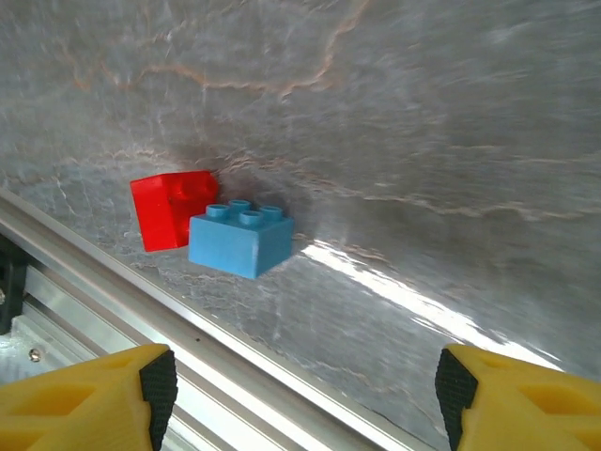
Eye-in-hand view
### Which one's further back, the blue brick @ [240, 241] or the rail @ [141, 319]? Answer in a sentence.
Of the blue brick @ [240, 241] and the rail @ [141, 319], the one sitting further away is the rail.

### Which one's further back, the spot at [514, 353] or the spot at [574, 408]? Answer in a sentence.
Of the spot at [514, 353] and the spot at [574, 408], the one sitting further away is the spot at [514, 353].

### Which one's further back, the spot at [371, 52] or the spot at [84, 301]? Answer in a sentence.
Of the spot at [371, 52] and the spot at [84, 301], the one sitting further away is the spot at [84, 301].

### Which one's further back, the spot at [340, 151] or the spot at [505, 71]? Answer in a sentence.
Of the spot at [340, 151] and the spot at [505, 71], the one sitting further away is the spot at [340, 151].

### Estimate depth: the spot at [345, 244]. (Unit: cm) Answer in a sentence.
The spot at [345, 244] lies at roughly 15.6 cm from the camera.

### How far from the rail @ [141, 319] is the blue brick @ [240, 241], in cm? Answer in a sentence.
The vector from the blue brick @ [240, 241] to the rail @ [141, 319] has a length of 11.7 cm.

